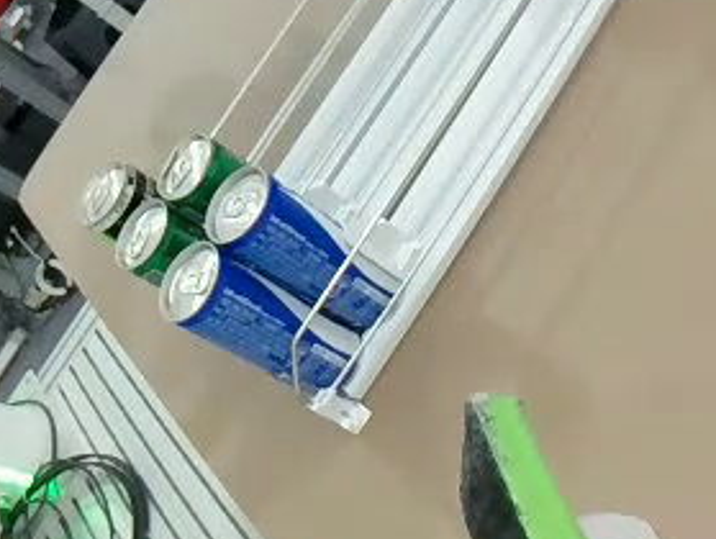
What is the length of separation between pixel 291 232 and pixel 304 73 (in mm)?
324

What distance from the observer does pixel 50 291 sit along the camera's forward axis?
2788mm

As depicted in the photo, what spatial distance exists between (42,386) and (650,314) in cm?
88.6

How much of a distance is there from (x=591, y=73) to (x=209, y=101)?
441mm

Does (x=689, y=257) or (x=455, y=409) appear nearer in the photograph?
(x=689, y=257)

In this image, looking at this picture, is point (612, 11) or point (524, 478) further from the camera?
point (612, 11)

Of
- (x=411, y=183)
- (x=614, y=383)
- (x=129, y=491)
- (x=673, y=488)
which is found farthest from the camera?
(x=129, y=491)

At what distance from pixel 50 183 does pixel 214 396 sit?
0.501 meters

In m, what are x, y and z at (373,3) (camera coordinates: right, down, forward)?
(0.016, -0.234, 0.801)

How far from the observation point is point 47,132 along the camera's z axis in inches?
115.55

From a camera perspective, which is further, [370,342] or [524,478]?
[370,342]

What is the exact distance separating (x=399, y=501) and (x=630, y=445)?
150mm

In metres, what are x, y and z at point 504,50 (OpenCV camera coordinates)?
(0.107, -0.157, 0.657)

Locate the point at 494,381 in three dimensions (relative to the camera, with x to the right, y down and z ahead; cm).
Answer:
(8.1, 6.7, 55.0)

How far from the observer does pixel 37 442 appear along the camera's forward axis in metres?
1.066

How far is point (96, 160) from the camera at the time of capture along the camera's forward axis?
1.029m

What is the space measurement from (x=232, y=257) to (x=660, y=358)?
0.820 feet

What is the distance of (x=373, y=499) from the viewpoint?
56.7cm

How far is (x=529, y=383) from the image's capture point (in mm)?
532

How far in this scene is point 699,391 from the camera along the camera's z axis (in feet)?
1.507

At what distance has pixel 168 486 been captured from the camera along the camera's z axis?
36.37 inches

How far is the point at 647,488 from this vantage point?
455 mm

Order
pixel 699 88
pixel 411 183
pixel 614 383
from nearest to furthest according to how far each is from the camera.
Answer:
pixel 614 383
pixel 699 88
pixel 411 183
